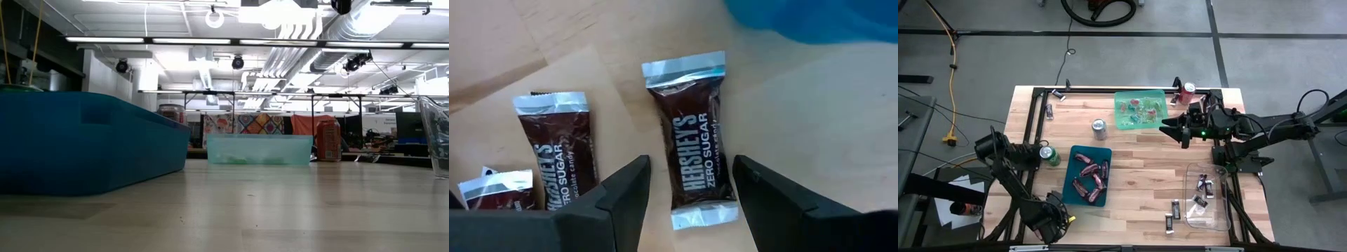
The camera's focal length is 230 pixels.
the teal basket at pixel (813, 17) side relative to gripper (left/right)	right
depth reading for the teal basket at pixel (813, 17) (meters)	0.086
vertical error from the tool axis to the teal basket at pixel (813, 17), wrist view (meters)	0.066 up
